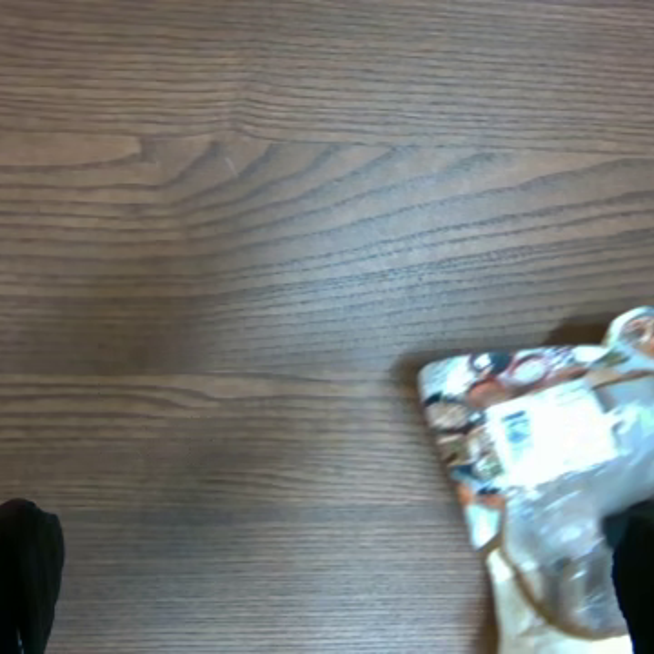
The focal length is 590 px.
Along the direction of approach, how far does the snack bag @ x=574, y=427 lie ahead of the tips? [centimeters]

15

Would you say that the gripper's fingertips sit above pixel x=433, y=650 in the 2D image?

yes

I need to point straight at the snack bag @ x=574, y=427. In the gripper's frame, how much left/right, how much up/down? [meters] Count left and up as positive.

(-0.11, -0.09)

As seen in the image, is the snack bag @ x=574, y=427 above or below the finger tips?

above

